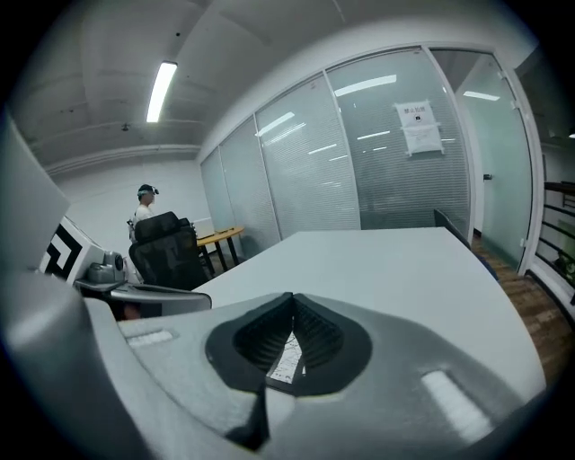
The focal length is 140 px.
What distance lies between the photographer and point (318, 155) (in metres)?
1.38

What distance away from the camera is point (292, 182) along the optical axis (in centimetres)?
165.1

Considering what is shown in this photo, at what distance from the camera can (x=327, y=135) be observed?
1250 mm

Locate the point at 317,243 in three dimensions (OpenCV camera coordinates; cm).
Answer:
(15.8, 10.7, 78.3)

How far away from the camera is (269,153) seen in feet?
5.61

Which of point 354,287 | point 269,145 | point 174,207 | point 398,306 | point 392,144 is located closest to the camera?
point 398,306

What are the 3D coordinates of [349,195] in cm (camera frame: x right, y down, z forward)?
(60.0, -31.0, 131.9)

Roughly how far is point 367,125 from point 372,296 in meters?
1.43

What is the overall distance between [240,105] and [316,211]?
2.16 m

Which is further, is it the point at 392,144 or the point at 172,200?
the point at 172,200

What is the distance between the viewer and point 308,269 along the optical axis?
0.54 metres

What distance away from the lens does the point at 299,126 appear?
1380mm

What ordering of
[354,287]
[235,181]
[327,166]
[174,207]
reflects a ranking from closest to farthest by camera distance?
[354,287] < [327,166] < [235,181] < [174,207]

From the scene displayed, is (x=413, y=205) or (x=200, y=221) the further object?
(x=200, y=221)

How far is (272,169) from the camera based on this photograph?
5.777 ft

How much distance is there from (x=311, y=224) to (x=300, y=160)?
77.5 cm

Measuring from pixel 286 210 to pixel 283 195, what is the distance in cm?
20.7

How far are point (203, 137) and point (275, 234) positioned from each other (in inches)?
114.40

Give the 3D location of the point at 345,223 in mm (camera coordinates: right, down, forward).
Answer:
(596, -25, 1420)

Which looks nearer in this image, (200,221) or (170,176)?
(200,221)

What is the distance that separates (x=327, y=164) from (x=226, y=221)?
2.37 metres

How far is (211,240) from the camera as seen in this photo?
5.203ft

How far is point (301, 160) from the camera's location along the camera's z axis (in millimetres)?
1499
